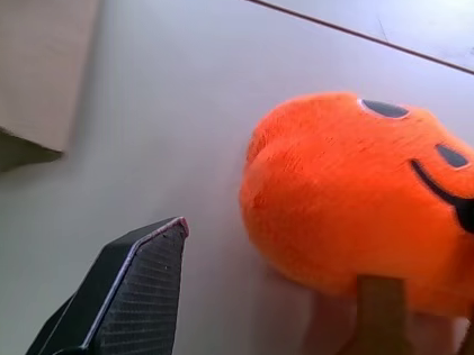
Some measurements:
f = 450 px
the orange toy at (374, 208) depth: 0.103 m
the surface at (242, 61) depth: 0.186 m
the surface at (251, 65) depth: 0.185 m
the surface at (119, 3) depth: 0.197 m
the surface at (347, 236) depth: 0.107 m
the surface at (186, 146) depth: 0.158 m
